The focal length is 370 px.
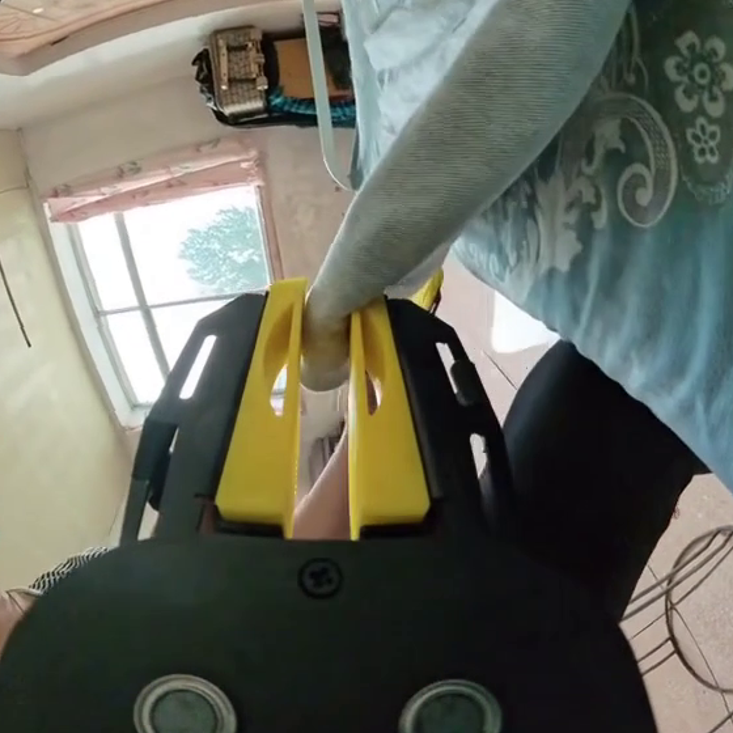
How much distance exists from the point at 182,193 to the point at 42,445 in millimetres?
2782

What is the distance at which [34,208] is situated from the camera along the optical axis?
2.40m

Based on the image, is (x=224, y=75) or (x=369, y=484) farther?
(x=224, y=75)

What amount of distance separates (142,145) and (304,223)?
158.1cm

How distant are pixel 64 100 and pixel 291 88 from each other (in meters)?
1.94

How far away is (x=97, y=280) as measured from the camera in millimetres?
3123

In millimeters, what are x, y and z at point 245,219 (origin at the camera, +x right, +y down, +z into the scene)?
(-1070, -1286, 2955)

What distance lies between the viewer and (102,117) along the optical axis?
208.4 cm

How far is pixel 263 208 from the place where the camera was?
111.26 inches

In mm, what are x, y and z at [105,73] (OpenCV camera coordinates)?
(-1775, -1934, 1554)

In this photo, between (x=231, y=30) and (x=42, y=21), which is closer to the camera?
(x=42, y=21)

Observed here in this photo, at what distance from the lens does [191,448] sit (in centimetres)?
6.9

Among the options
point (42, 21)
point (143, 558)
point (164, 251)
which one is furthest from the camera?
point (164, 251)

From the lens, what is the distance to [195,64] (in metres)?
1.61

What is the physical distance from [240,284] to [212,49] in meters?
2.13

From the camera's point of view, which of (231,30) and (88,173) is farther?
(88,173)

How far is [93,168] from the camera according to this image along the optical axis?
2.31 meters

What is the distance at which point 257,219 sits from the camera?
2.97 m

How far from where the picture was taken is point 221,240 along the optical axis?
3.05 metres

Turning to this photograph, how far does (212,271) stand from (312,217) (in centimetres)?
112.0

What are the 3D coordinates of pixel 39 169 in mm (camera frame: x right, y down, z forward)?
(-3033, -1700, 2200)

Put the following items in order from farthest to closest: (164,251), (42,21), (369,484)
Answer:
(164,251), (42,21), (369,484)

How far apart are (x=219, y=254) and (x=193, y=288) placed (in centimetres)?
47.5
